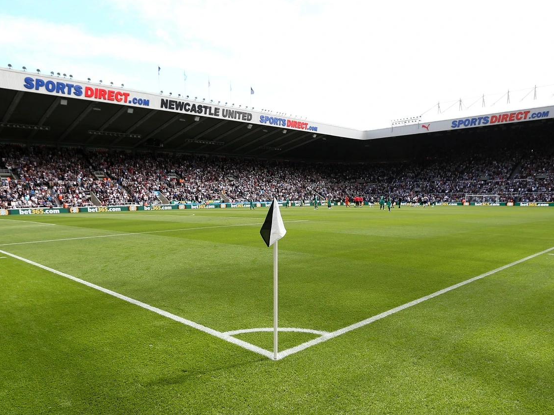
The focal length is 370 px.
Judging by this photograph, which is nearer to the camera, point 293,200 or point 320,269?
point 320,269

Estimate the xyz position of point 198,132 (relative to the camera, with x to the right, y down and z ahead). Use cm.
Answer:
(-1150, -1106, 5416)

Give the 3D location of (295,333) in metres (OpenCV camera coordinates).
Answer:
(0.24, 1.58, 4.72)

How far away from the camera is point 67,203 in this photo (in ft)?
138

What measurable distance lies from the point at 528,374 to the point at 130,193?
51343 millimetres

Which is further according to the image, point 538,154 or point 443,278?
point 538,154

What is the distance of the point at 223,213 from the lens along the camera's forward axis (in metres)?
34.4

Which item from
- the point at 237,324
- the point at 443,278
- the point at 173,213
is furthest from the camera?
the point at 173,213

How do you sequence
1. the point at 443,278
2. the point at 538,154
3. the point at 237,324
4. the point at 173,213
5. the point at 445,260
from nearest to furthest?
1. the point at 237,324
2. the point at 443,278
3. the point at 445,260
4. the point at 173,213
5. the point at 538,154

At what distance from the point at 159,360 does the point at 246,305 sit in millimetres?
2134

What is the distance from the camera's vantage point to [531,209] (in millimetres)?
39312

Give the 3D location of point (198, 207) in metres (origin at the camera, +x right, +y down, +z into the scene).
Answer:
(-10.80, -0.03, 50.96)

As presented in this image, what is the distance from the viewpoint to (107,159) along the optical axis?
176ft

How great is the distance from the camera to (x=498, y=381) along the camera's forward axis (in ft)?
11.5

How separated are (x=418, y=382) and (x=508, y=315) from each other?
2.82 meters

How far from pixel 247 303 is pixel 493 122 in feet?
192

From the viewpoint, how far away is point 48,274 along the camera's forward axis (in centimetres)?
815

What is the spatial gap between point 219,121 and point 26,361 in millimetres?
48656

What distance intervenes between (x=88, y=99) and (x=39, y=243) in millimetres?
28874

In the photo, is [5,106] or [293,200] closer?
[5,106]

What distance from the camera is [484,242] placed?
516 inches

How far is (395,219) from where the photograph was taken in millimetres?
24424

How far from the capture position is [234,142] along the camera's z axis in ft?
199
